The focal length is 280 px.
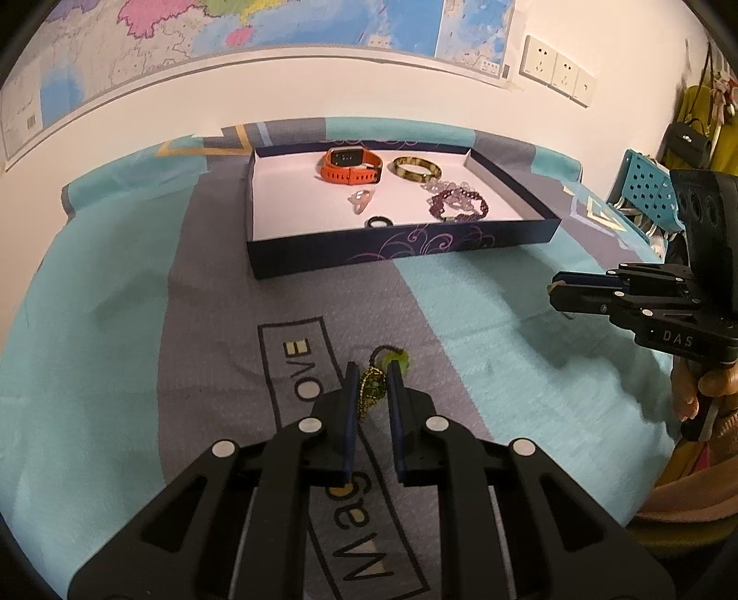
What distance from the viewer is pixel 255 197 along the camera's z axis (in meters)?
0.25

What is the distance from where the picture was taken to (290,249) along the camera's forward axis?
17.4 cm

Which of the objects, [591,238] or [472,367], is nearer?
[472,367]

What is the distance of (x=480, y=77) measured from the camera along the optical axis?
34.2 centimetres

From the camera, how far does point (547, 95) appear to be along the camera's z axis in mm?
379

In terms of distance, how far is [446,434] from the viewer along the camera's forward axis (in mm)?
73

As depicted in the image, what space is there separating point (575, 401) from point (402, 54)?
45.5cm

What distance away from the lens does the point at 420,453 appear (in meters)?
0.07

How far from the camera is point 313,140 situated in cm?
34.3

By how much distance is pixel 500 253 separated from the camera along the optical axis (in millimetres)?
239

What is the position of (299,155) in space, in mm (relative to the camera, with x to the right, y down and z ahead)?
(-84, -167, 295)

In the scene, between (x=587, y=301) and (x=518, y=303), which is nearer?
(x=587, y=301)

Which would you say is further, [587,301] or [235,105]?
[235,105]

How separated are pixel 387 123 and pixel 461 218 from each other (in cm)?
21.5

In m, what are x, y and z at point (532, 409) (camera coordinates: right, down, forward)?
(0.096, 0.067, 0.140)

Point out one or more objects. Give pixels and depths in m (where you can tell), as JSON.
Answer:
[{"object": "dark blue tray", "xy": [397, 253], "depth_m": 0.209}, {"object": "pink ring", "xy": [361, 200]}, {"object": "bed cloth", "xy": [116, 333]}, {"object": "gold bangle", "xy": [415, 167]}, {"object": "black ring", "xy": [378, 223]}, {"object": "blue crate", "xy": [646, 185]}]

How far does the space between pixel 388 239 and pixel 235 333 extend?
11.8 cm

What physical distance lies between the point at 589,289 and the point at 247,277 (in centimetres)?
22.9
